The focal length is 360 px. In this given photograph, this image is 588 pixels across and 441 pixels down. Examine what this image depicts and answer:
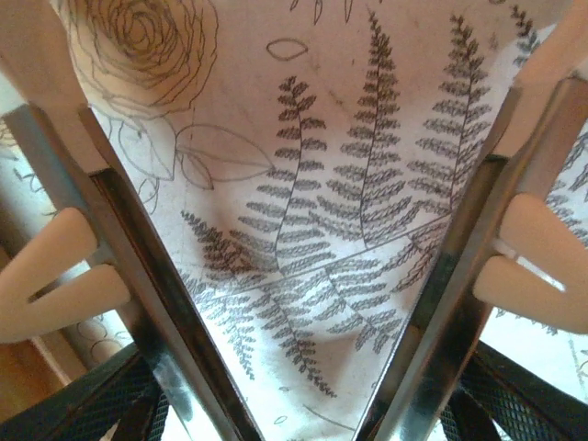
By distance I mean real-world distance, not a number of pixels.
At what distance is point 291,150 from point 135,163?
4.1 cm

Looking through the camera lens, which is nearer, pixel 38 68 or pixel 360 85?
pixel 38 68

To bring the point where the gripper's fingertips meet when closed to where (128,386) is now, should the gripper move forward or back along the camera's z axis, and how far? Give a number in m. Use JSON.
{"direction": "back", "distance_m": 0.022}

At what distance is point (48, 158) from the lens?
61mm

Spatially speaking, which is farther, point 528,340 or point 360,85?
point 528,340

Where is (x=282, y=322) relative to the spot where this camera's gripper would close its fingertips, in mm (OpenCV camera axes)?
(-6, -2, 14)

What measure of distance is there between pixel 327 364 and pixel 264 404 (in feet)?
0.094

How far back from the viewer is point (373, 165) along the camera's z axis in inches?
3.55

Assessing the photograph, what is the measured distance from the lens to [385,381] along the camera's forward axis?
0.267 ft

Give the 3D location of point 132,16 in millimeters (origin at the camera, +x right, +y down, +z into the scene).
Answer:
(-37, -47, 81)

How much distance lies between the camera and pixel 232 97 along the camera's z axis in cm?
8.6

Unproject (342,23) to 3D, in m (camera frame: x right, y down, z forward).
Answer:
(0.010, -0.044, 0.079)

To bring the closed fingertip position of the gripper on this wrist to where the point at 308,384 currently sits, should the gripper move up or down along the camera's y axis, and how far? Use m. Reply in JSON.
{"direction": "down", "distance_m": 0.021}

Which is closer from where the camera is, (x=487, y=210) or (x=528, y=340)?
(x=487, y=210)

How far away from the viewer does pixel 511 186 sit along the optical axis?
0.062m

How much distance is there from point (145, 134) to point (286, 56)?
4.0 cm

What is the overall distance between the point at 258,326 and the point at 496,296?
0.070 metres

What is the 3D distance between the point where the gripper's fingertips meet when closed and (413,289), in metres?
0.035

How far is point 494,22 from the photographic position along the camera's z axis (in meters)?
0.077

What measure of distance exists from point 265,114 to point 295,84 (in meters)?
0.010

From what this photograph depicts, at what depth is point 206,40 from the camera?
3.22 inches

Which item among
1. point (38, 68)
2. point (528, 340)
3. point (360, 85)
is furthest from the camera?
point (528, 340)

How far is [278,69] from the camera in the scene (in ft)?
0.273

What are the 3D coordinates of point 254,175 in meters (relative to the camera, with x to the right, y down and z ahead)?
(-0.011, -0.012, 0.093)

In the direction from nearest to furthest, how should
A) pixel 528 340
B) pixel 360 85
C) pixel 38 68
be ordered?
pixel 38 68 < pixel 360 85 < pixel 528 340

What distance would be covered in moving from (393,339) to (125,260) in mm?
81

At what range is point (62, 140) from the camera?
0.203 ft
